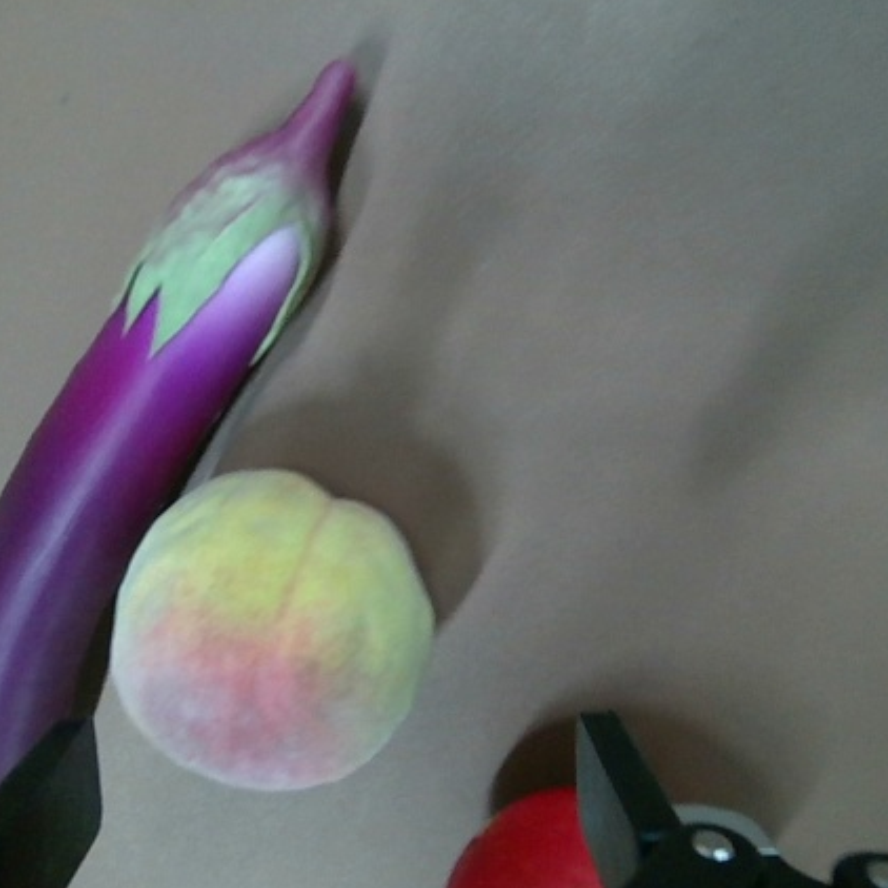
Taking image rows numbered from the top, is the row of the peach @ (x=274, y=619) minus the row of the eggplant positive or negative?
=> Positive
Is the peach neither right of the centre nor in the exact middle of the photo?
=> Yes
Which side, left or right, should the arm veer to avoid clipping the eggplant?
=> Right
